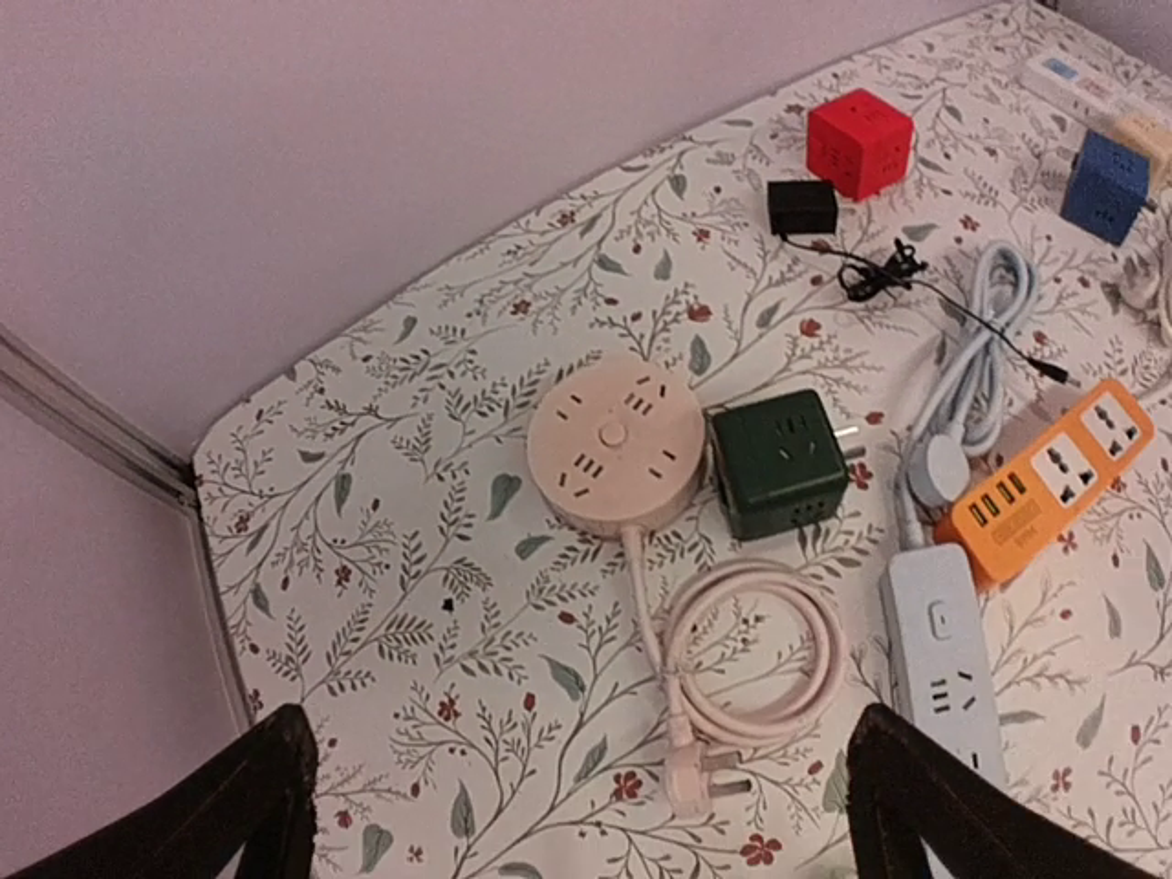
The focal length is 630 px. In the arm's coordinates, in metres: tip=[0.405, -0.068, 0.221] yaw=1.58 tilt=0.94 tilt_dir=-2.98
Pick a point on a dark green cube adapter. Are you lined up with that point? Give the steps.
Dark green cube adapter: pixel (779, 462)
Spot straight below the gripper: (671, 743)
Offset right in the picture ≈ 0.059 m
Offset up in the picture ≈ 0.124 m
Picture right, in the arm's axes = (cos(yaw), sin(yaw)) = (cos(1.58), sin(1.58)) = (-0.009, 1.000)
Picture up, in the arm's axes = (-sin(yaw), cos(yaw)) = (-1.000, -0.009)
Move = offset right × picture right + offset up × picture up = 0.059 × (-0.009, 1.000) + 0.124 × (-1.000, -0.009) = (-0.125, 0.058) m
New position = tip + move = (0.405, -0.068) + (-0.125, 0.058) = (0.280, -0.010) m
Distance to move = √((-0.125)² + 0.058²) = 0.138 m
Lined up (within 0.02 m)? 0.138 ≥ 0.02, so no
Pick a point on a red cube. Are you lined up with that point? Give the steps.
Red cube: pixel (861, 138)
Spot straight below the gripper: (671, 743)
Offset right in the picture ≈ 0.165 m
Offset up in the picture ≈ 0.362 m
Picture right, in the arm's axes = (cos(yaw), sin(yaw)) = (cos(1.58), sin(1.58)) = (-0.009, 1.000)
Picture up, in the arm's axes = (-sin(yaw), cos(yaw)) = (-1.000, -0.009)
Move = offset right × picture right + offset up × picture up = 0.165 × (-0.009, 1.000) + 0.362 × (-1.000, -0.009) = (-0.363, 0.162) m
New position = tip + move = (0.405, -0.068) + (-0.363, 0.162) = (0.042, 0.094) m
Distance to move = √((-0.363)² + 0.162²) = 0.398 m
Lined up (within 0.02 m)? 0.398 ≥ 0.02, so no
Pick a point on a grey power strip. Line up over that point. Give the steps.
Grey power strip: pixel (942, 685)
Spot straight below the gripper: (671, 743)
Offset right in the picture ≈ 0.130 m
Offset up in the picture ≈ 0.013 m
Picture right, in the arm's axes = (cos(yaw), sin(yaw)) = (cos(1.58), sin(1.58)) = (-0.009, 1.000)
Picture up, in the arm's axes = (-sin(yaw), cos(yaw)) = (-1.000, -0.009)
Move = offset right × picture right + offset up × picture up = 0.130 × (-0.009, 1.000) + 0.013 × (-1.000, -0.009) = (-0.014, 0.130) m
New position = tip + move = (0.405, -0.068) + (-0.014, 0.130) = (0.391, 0.062) m
Distance to move = √((-0.014)² + 0.130²) = 0.131 m
Lined up to begin with (within 0.02 m)? 0.131 ≥ 0.02, so no
